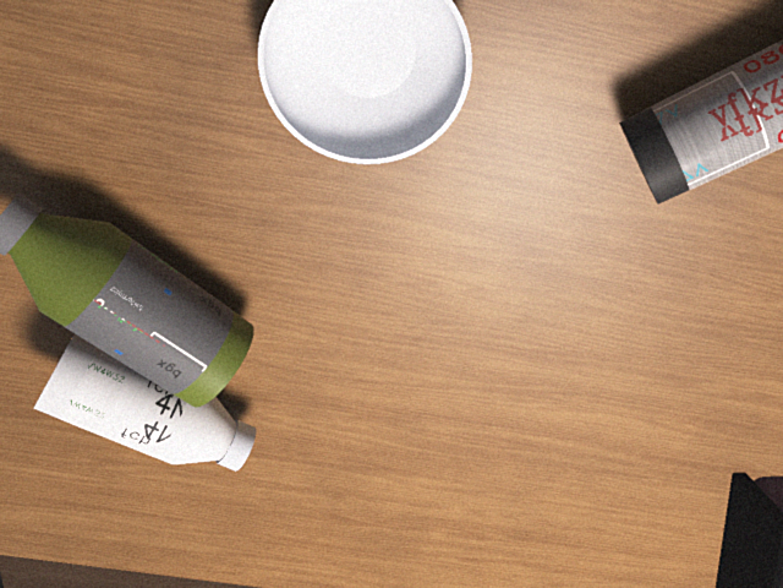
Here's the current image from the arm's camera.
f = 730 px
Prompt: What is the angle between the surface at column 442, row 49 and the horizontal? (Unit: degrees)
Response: 33°.

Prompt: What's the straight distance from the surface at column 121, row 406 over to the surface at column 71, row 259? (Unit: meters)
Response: 0.10 metres.

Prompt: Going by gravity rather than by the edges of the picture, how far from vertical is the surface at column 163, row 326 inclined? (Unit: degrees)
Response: 49°.

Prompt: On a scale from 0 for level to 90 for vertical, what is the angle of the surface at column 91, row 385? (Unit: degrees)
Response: 48°.

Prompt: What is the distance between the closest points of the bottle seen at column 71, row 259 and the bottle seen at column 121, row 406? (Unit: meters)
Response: 0.01 metres.

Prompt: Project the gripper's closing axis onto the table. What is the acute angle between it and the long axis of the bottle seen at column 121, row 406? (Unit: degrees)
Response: 34°.

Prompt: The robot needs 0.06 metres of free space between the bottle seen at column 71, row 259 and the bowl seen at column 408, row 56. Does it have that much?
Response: Yes.

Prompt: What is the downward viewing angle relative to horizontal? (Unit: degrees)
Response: 52°.

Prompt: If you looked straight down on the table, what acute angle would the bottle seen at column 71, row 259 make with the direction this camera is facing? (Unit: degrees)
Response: 46°.

